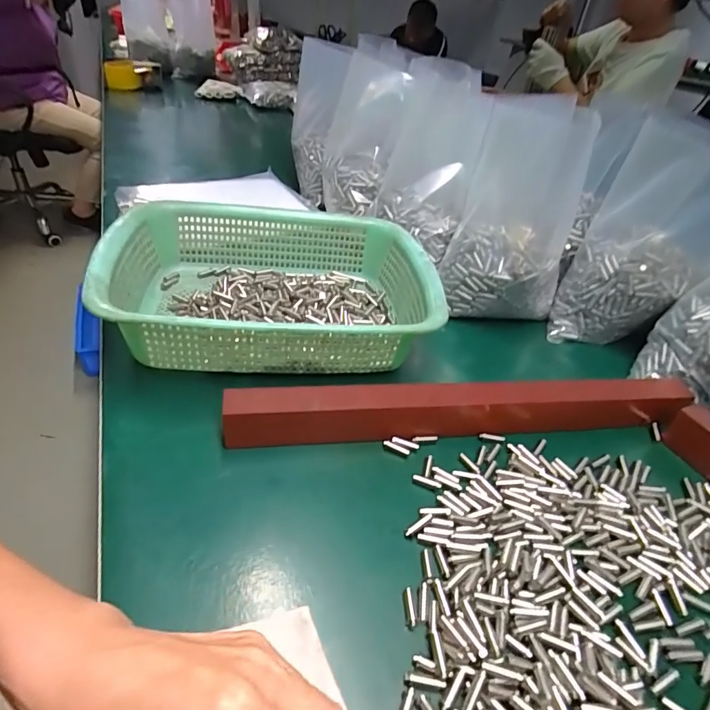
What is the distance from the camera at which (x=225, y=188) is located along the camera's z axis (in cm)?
66.3

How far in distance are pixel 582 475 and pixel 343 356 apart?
21.2cm

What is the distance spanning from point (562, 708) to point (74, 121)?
228.9 cm

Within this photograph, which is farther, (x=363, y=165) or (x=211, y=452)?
(x=363, y=165)

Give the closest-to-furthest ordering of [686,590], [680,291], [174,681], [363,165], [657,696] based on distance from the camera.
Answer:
[174,681] → [657,696] → [686,590] → [680,291] → [363,165]

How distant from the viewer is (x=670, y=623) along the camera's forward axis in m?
0.27

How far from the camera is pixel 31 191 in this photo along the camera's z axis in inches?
79.94

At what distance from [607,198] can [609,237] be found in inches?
1.71

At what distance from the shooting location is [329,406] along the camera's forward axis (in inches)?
13.28

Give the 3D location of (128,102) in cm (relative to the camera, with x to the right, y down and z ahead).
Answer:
(-59.2, -66.1, 119.3)

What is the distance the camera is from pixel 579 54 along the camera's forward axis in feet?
4.22

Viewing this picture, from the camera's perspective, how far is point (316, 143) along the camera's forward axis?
2.325ft

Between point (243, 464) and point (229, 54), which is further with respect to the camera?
point (229, 54)

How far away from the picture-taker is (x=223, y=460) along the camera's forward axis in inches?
13.23

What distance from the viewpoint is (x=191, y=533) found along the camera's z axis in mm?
293

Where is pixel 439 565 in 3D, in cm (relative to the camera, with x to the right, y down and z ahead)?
(5.3, 13.2, 28.6)

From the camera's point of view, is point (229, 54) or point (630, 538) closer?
point (630, 538)

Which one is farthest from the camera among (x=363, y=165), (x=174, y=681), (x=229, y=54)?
(x=229, y=54)

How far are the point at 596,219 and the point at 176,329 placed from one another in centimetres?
45.2

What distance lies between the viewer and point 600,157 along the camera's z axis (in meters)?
0.53

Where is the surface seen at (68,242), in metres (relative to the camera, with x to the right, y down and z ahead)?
(-1.322, -0.517, 2.105)

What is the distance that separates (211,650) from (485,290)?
40.6 cm

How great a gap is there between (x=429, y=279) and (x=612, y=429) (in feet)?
0.70
